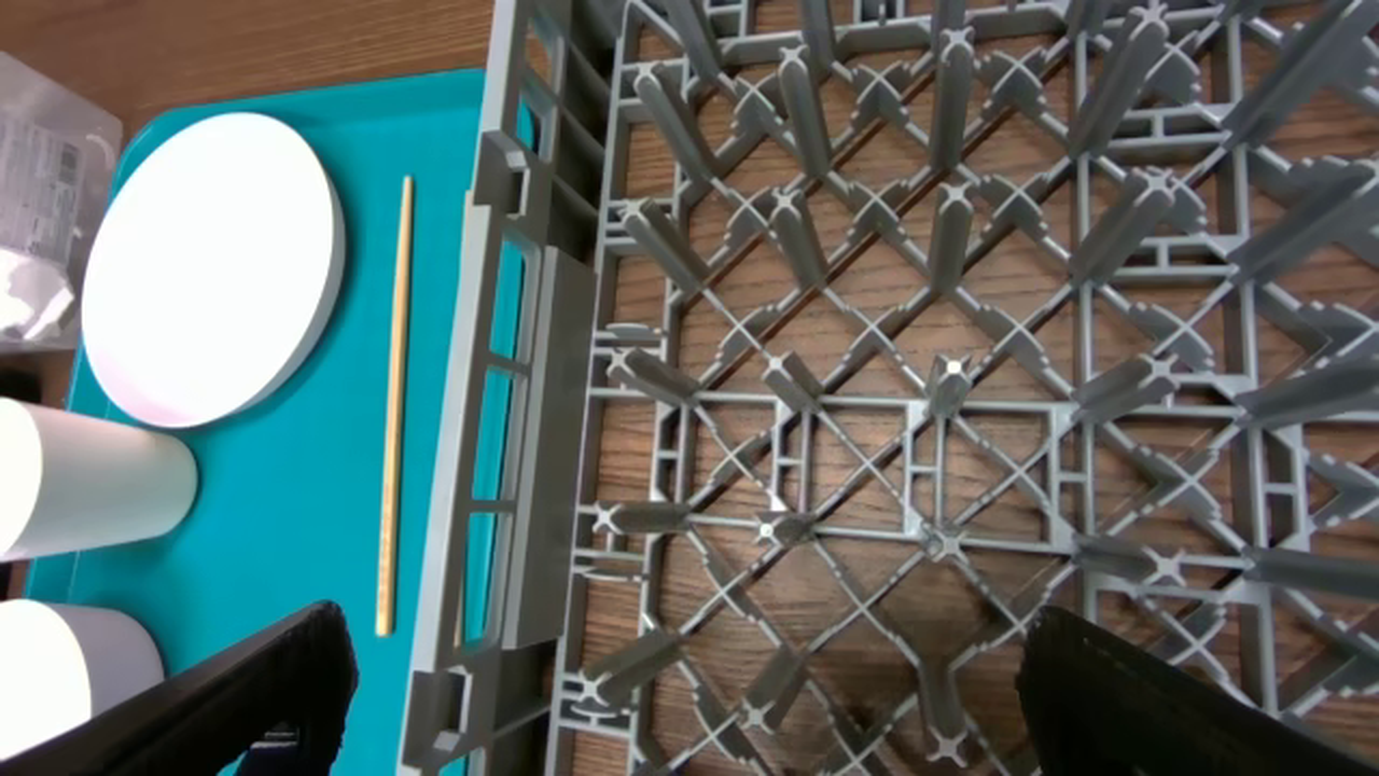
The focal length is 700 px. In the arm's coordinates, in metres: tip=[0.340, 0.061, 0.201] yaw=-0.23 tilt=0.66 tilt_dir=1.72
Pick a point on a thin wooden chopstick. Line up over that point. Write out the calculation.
Thin wooden chopstick: pixel (404, 218)
Going straight down, the gripper lands at: (817, 555)
Error right in the image ≈ -0.219 m
Error up in the image ≈ 0.172 m
Image right, in the arm's axes = (cos(yaw), sin(yaw)) = (cos(-0.23), sin(-0.23)) = (0.974, -0.228)
Image up, in the arm's axes = (-sin(yaw), cos(yaw)) = (0.228, 0.974)
Move = error right · image right + error up · image up = -0.219 · (0.974, -0.228) + 0.172 · (0.228, 0.974) = (-0.174, 0.217) m
New position = tip + move = (0.340, 0.061) + (-0.174, 0.217) = (0.166, 0.278) m
Length of the move = √((-0.174)² + 0.217²) = 0.278 m
Lined up before the move (within 0.02 m)? 0.278 ≥ 0.02, so no
